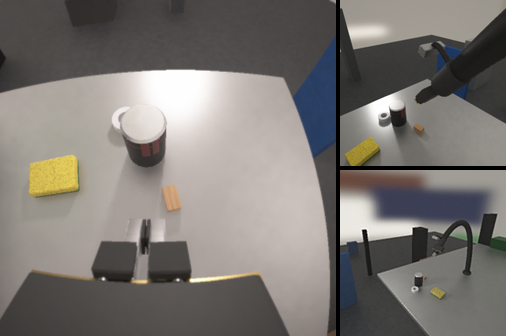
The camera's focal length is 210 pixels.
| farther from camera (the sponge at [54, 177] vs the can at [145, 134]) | The sponge |
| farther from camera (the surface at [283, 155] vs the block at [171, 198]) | The surface at [283, 155] |
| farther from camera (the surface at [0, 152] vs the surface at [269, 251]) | The surface at [0, 152] |
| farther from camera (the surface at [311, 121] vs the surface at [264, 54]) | The surface at [264, 54] |
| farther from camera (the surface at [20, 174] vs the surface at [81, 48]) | The surface at [81, 48] |
